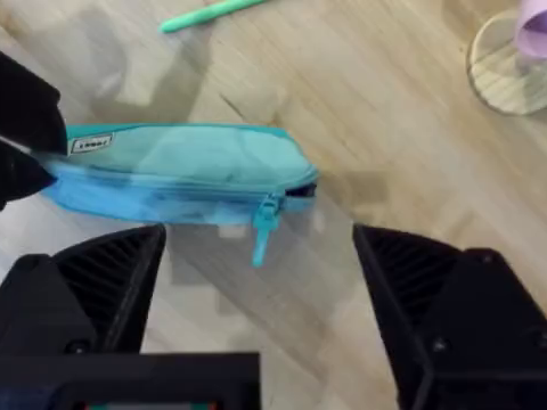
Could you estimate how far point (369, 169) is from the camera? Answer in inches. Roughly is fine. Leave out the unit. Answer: 16
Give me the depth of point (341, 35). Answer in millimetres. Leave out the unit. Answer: 392
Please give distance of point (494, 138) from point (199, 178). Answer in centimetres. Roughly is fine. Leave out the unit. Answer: 30
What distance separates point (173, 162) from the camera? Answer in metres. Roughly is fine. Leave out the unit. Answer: 0.30
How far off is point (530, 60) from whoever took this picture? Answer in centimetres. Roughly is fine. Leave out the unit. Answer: 41
